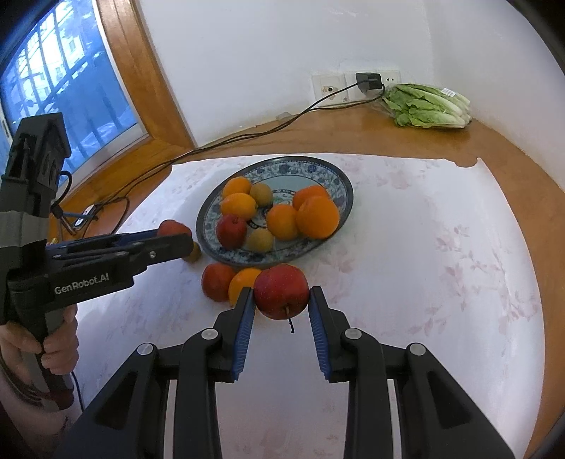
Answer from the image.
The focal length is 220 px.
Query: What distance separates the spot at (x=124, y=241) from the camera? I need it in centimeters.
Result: 14.7 cm.
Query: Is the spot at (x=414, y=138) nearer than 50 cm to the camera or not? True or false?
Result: True.
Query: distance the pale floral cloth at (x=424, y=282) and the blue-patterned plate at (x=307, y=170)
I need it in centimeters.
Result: 19.3 cm.
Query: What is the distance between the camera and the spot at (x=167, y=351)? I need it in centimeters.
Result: 6.9 cm.
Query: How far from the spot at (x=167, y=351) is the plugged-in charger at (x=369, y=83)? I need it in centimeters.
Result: 57.0 cm.
